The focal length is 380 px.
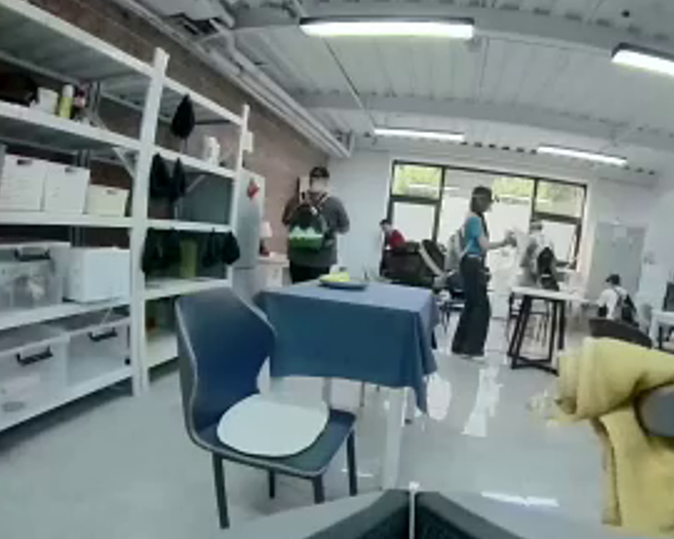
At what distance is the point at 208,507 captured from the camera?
1256 mm

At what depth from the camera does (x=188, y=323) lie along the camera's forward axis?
1.02 meters

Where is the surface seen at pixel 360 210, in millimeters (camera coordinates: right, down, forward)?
(321, -830, 5309)

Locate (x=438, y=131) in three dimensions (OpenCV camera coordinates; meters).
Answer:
(1.289, -1.871, 4.784)

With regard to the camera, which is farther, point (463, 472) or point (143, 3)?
point (143, 3)

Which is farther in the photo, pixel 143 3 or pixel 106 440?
pixel 143 3

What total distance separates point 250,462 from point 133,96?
2565 mm

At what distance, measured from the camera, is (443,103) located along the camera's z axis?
14.721 ft

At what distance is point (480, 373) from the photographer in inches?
117.18

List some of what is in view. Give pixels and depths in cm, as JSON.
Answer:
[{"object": "chair", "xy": [223, 348], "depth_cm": 116.1}, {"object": "cloth", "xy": [640, 435], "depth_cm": 13.5}]

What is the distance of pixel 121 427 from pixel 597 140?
5758 mm

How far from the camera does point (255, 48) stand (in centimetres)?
371.1

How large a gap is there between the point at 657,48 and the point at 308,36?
3.02m

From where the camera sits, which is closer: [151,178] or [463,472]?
[463,472]

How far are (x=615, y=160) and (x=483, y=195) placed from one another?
8.167 feet

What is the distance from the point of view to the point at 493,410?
221.5cm

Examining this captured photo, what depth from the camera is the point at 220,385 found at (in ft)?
3.69

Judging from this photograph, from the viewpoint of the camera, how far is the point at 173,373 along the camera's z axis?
2533 mm
